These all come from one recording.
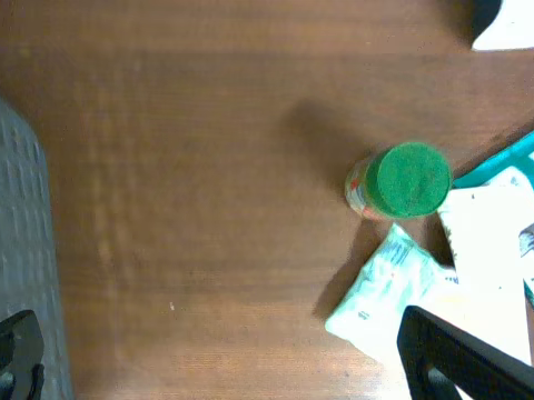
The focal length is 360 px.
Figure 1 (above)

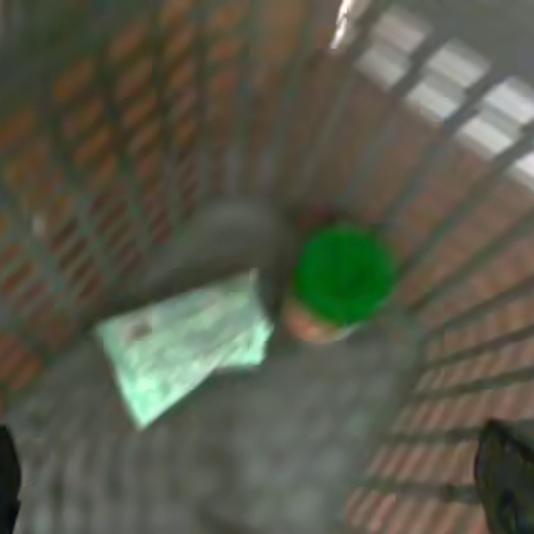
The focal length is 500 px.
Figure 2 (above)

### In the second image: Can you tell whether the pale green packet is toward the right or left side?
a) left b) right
a

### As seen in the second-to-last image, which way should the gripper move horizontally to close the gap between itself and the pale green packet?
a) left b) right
b

